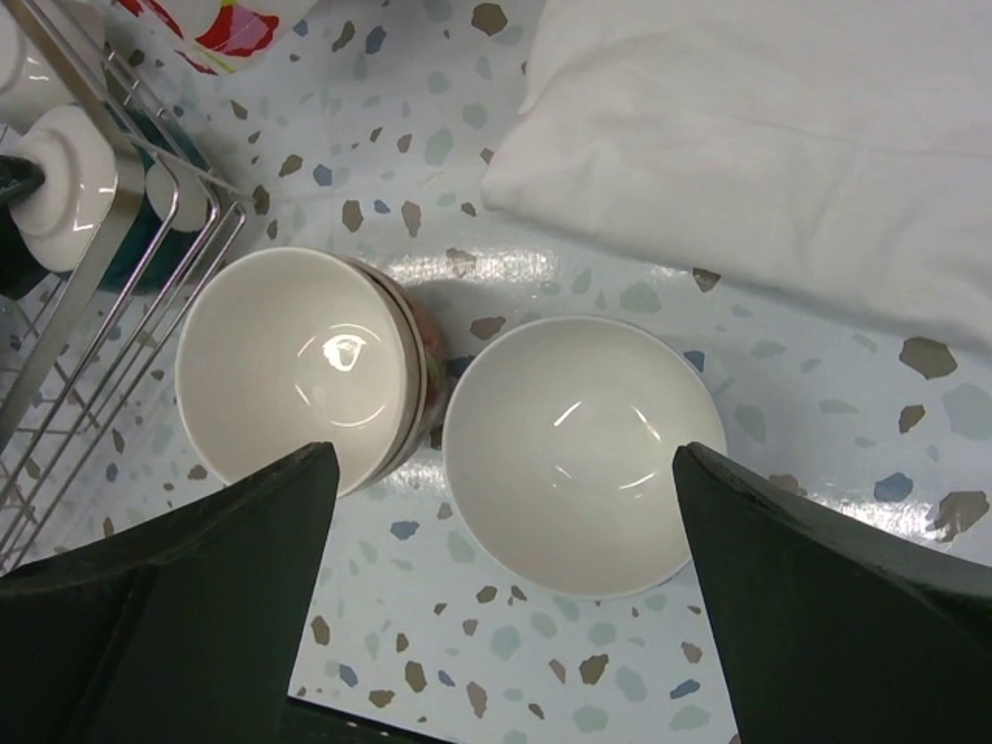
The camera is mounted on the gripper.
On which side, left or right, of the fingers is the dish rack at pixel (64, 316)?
Looks like left.
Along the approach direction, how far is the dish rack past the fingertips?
About 0.129 metres along the axis.
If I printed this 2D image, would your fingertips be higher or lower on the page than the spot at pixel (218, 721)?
In the 2D image, the fingertips appear higher than the spot at pixel (218, 721).
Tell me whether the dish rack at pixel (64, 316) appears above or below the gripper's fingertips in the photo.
In the photo, the dish rack at pixel (64, 316) is above the gripper's fingertips.
